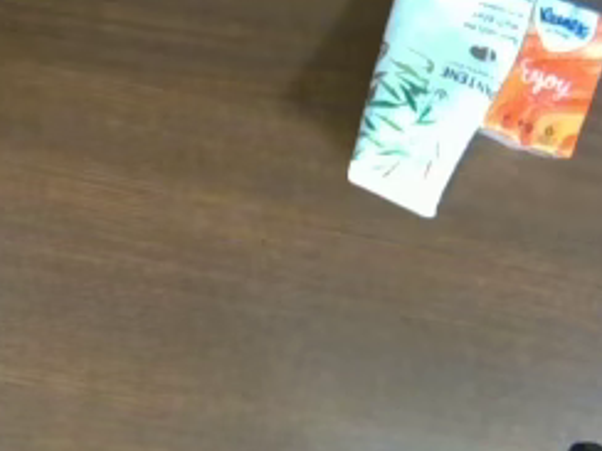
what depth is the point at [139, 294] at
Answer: 416 millimeters
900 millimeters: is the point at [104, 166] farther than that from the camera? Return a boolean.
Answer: False
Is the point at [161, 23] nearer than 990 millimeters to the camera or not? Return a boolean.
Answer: True
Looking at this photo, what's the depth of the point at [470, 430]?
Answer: 459 millimeters
